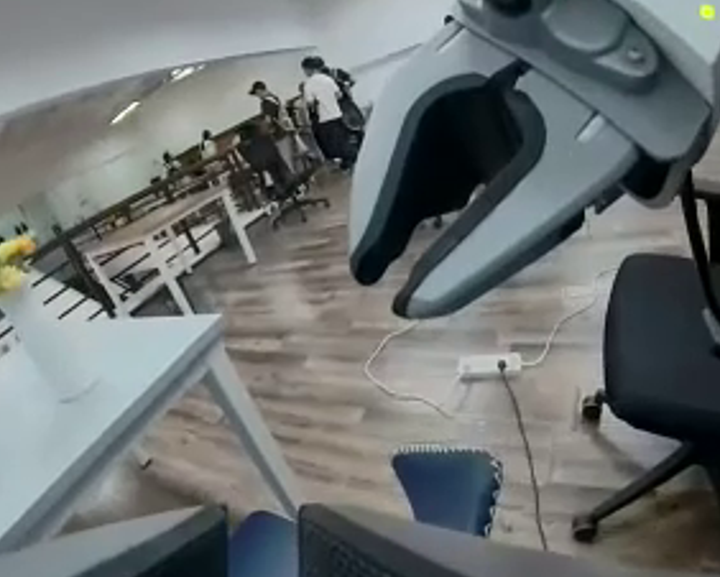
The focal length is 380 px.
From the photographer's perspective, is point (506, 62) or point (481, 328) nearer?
point (506, 62)

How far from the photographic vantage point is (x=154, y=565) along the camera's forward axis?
5.6cm

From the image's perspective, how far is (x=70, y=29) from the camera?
8.487ft

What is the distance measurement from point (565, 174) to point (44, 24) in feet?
14.091

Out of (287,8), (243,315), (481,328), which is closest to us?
(481,328)

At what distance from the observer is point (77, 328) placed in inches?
36.29

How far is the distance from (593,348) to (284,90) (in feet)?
17.951

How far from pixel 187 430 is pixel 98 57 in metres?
3.598

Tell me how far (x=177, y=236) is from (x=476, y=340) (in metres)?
3.260

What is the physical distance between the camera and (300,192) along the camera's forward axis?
4.122 meters

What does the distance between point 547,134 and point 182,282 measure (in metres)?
3.946

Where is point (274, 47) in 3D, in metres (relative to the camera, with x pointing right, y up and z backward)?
(-1.087, 3.554, -5.105)

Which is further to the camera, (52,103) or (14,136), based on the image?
(14,136)

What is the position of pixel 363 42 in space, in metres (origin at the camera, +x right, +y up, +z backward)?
(0.188, 3.512, -5.153)

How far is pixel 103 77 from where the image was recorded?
2.901 meters

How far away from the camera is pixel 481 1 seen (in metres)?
0.138

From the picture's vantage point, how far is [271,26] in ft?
16.760

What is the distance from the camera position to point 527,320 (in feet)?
5.099

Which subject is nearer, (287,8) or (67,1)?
(67,1)

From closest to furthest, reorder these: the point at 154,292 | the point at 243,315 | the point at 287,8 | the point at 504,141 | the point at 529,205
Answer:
the point at 529,205
the point at 504,141
the point at 243,315
the point at 154,292
the point at 287,8

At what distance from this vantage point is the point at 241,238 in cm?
321.1

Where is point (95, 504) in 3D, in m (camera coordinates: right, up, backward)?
(-1.084, -0.925, -1.223)

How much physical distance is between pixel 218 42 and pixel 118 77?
1.632 metres
